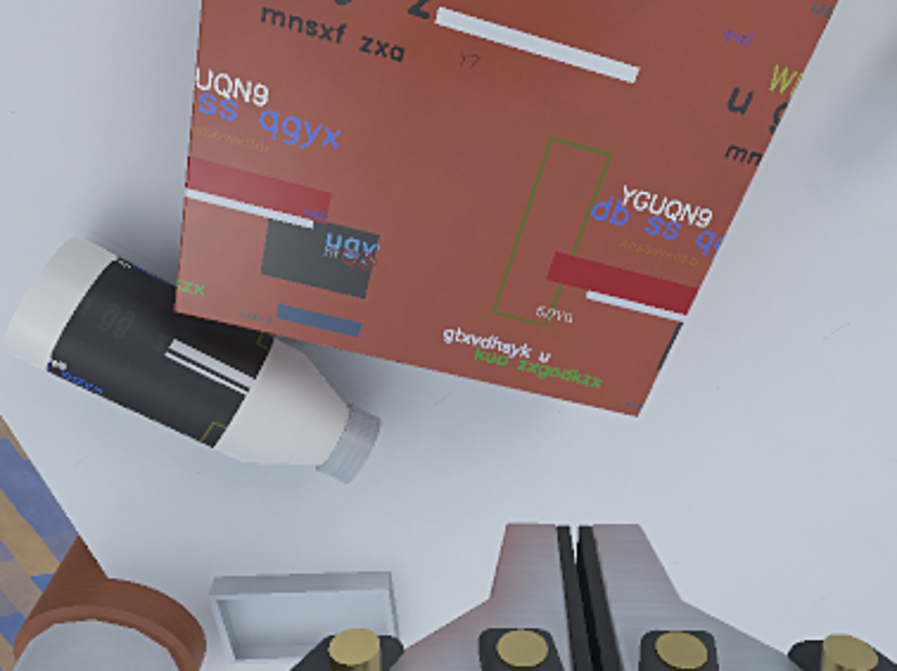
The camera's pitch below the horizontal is 59 deg.
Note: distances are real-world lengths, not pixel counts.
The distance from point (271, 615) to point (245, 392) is 0.174 metres.
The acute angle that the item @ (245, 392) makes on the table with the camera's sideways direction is 33 deg.
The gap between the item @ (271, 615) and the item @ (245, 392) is 0.086 metres.
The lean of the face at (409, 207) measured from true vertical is 90 deg.
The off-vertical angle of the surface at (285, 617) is 90 deg.
